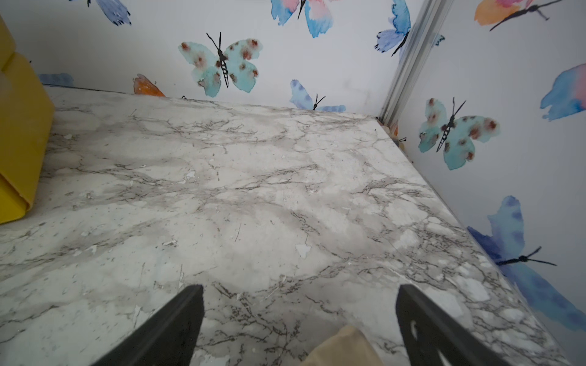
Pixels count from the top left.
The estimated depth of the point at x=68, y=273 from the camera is 163 millimeters.
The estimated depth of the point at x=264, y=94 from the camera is 445 millimeters.
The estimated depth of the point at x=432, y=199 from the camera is 300 millimeters.
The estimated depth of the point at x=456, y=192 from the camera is 342 millimeters.
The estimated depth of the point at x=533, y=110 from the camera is 251 millimeters.
